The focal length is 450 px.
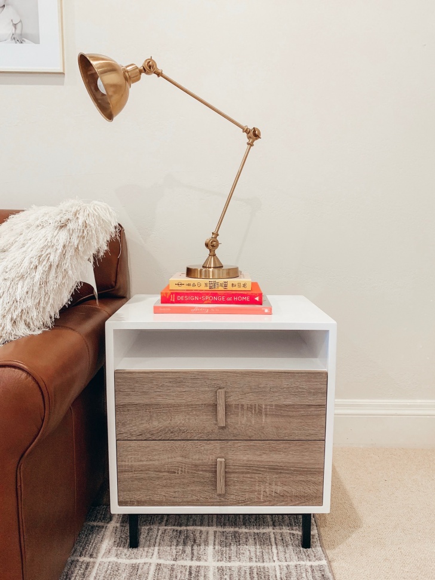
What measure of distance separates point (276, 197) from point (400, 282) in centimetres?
51

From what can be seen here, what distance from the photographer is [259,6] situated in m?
1.38

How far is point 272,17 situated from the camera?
1391mm

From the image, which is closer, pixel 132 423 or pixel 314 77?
pixel 132 423

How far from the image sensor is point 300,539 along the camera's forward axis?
1091 millimetres

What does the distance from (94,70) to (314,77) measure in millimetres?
696

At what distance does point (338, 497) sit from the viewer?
4.17 ft

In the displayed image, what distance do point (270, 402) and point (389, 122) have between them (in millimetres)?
1007

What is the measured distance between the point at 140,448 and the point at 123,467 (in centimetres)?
6

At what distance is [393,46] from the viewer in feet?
4.62

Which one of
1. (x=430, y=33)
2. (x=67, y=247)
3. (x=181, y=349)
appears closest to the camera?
(x=67, y=247)

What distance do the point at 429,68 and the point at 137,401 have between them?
135 centimetres

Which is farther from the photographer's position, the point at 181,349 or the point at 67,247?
the point at 181,349

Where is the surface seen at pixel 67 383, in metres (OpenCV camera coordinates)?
(-0.26, 0.16, 0.79)

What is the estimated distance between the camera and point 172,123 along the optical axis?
1.43 meters

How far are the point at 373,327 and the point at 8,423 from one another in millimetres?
1211

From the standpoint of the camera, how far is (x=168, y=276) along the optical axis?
1.52 m

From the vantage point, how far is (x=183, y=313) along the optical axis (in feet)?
3.52

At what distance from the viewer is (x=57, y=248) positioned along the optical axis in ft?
2.91

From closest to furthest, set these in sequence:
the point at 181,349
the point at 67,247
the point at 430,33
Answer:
the point at 67,247
the point at 181,349
the point at 430,33

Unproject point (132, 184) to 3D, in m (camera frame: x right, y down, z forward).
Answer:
(-0.28, -0.35, 1.46)

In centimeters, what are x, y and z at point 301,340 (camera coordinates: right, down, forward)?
(24, 14, 125)

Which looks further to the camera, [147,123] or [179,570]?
[147,123]
